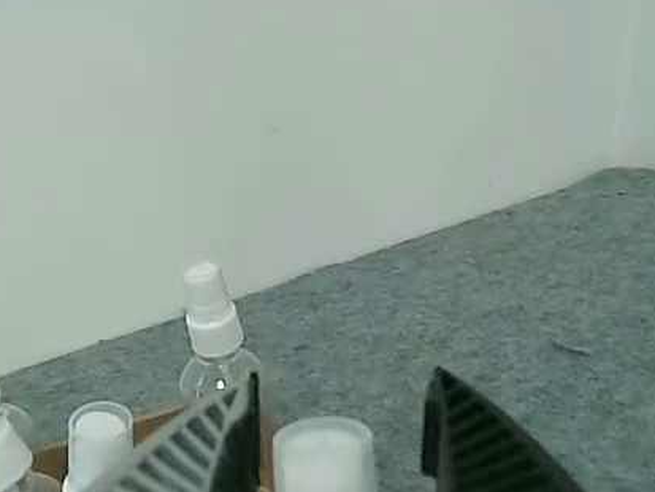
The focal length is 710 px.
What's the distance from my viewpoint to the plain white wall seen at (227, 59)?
50.0 centimeters

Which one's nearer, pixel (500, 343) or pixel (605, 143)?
pixel (500, 343)

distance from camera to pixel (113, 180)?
49.7 centimeters

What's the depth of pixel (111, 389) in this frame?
41.3 centimeters

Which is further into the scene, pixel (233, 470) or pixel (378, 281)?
pixel (378, 281)

